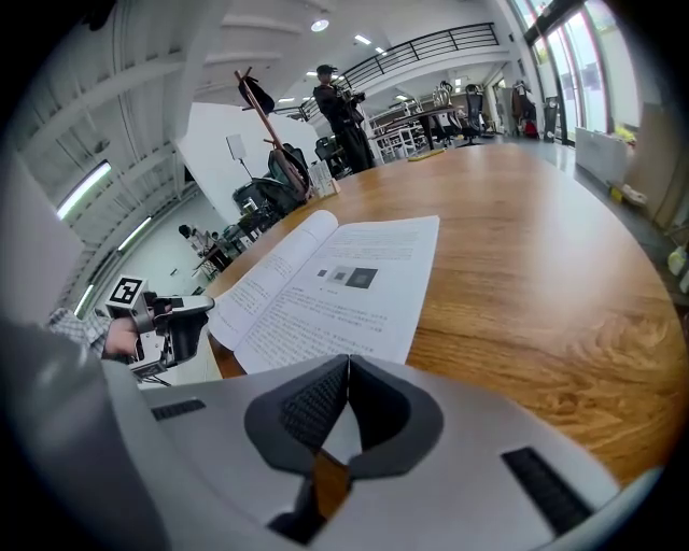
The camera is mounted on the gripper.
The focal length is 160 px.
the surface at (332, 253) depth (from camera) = 0.24m.
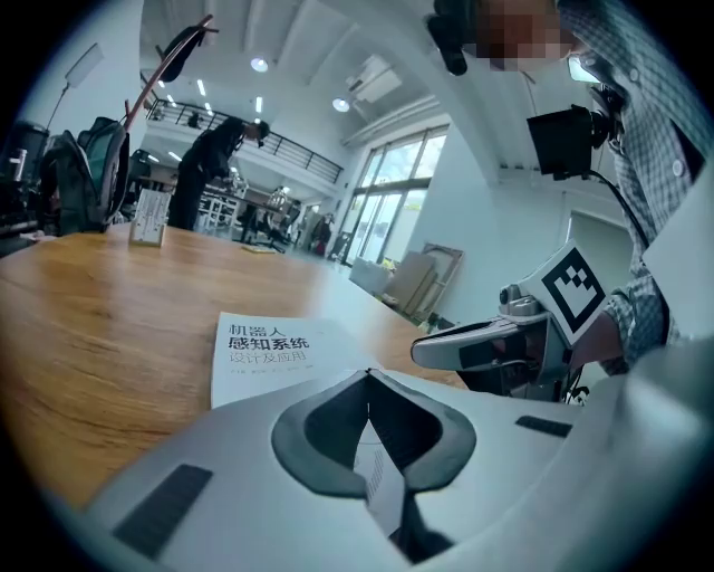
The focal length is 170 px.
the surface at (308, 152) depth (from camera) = 4.56m.
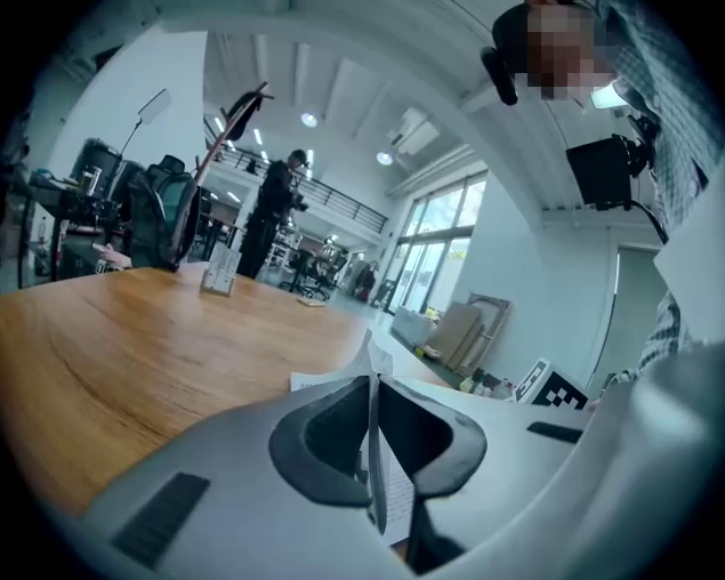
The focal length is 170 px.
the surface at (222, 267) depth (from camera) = 0.47m.
